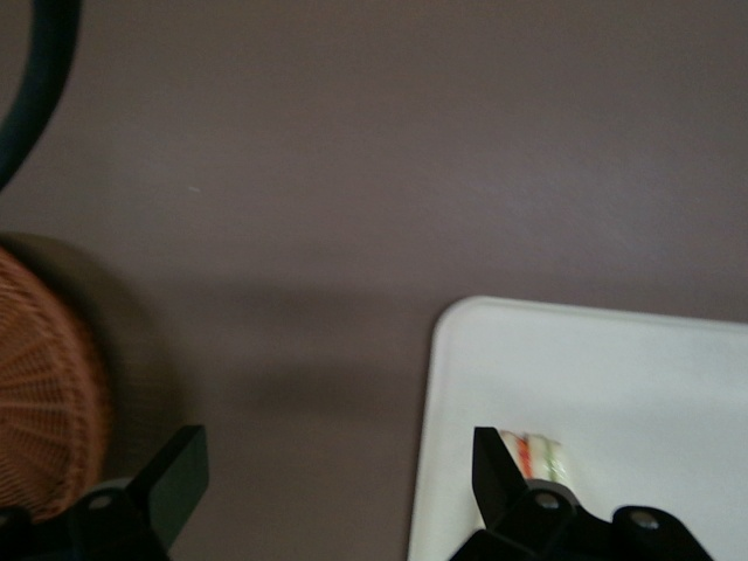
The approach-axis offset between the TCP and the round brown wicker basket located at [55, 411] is 18.3 cm.
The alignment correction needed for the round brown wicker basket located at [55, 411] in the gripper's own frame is 24.0 cm to the left and 7.7 cm down.
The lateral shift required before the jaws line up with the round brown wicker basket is 24.0 cm to the left.
